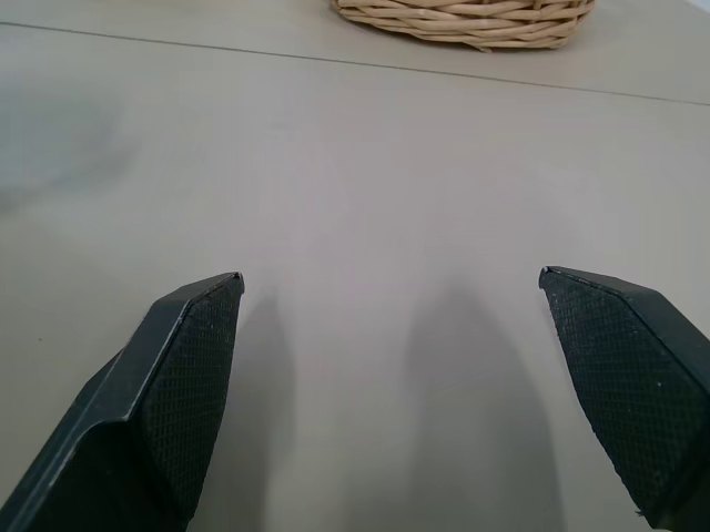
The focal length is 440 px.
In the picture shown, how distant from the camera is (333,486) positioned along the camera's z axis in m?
0.090

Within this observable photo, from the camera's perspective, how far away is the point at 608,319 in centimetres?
7.5

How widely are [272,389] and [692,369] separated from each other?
7.9cm

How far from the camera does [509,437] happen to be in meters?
0.099

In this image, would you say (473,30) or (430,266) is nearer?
(430,266)

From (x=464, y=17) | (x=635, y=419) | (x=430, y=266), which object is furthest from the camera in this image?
(x=464, y=17)

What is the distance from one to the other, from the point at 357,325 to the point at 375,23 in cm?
23.2

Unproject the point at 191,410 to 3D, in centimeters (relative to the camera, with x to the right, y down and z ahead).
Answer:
(-2.5, 2.3, 6.9)

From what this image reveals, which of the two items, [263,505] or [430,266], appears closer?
[263,505]

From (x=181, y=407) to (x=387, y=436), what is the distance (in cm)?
5.0

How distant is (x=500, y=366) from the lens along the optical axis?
0.364 feet

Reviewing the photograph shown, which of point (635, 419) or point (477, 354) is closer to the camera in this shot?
point (635, 419)

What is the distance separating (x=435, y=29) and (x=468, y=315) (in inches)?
8.31

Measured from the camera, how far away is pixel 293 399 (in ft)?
0.332

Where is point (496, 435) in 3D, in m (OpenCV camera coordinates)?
(0.034, 0.039, 0.099)

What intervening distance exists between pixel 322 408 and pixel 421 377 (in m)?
0.025

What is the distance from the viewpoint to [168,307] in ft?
0.236

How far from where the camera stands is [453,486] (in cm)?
9.2

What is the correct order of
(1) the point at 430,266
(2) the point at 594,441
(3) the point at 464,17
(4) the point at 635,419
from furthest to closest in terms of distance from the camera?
1. (3) the point at 464,17
2. (1) the point at 430,266
3. (2) the point at 594,441
4. (4) the point at 635,419

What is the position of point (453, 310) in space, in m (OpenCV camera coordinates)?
(0.029, 0.013, 0.124)

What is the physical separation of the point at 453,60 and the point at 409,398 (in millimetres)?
222

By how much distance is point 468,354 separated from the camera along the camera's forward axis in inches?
4.45

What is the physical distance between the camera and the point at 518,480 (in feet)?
0.304
